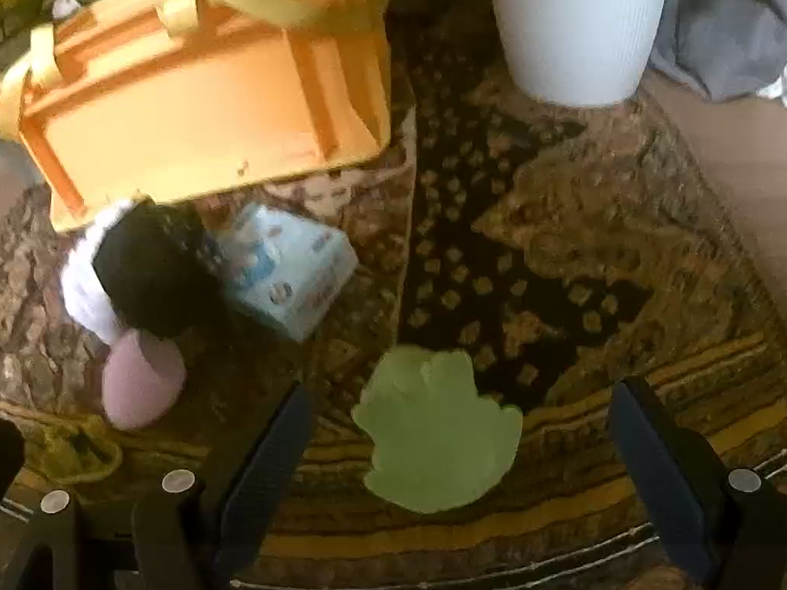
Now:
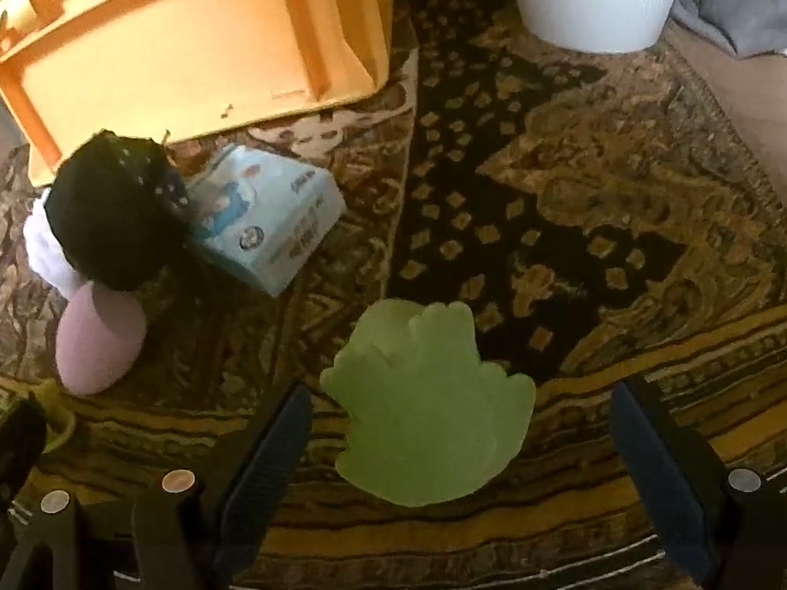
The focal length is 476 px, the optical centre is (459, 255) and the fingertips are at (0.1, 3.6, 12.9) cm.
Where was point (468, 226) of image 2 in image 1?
[465, 278]
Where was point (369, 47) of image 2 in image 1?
[372, 108]
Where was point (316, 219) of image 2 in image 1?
[335, 275]
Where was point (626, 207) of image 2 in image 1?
[602, 257]
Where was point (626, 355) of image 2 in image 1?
[600, 386]
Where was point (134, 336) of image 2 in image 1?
[176, 378]
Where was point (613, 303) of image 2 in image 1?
[589, 343]
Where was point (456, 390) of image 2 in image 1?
[460, 420]
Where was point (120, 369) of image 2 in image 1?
[163, 407]
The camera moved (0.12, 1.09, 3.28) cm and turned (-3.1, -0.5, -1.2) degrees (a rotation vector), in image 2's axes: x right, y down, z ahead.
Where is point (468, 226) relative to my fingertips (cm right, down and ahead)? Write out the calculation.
Same point in image 1: (465, 278)
Lens distortion: small
Without the rotation = (465, 278) rotated by (3.1, 0.5, 1.2) degrees = (469, 252)
Disparity in y = 252 − 226 = 26 px
Pixels from centre = 252 − 255 = -3 px
Depth = (focal length × move down − pixels from centre × move ahead) ÷ disparity = (476 × 1.09 − (-3) × 3.28) ÷ 26 = (518.84 − (-9.84)) ÷ 26 = 528.68 ÷ 26 = 20.3 cm
Right of the camera = (x − centre x) × depth ÷ focal length = (468 − 459) × 20.3 ÷ 476 = 0.4 cm
Down from the camera = (y − centre y) × depth ÷ focal length = (226 − 255) × 20.3 ÷ 476 = -1.2 cm
From the fingertips = (right, down, depth) − fingertips = (0.4, -1.2, 20.3) − (0.1, 3.6, 12.9) = (0.3, -4.8, 7.4) cm
Between the fingers? no
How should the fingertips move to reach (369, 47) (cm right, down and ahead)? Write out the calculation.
Same point in image 1: (372, 108)
Lens distortion: too large to triangulate
Depth by eye ≈ 25.0 cm
Right of the camera ≈ -5.2 cm
Down from the camera ≈ -11.9 cm
From the fingertips = (right, down, depth) − fingertips = (-5.2, -11.9, 25.0) − (0.1, 3.6, 12.9) = (-5.3, -15.5, 12.1) cm
Between the fingers? no
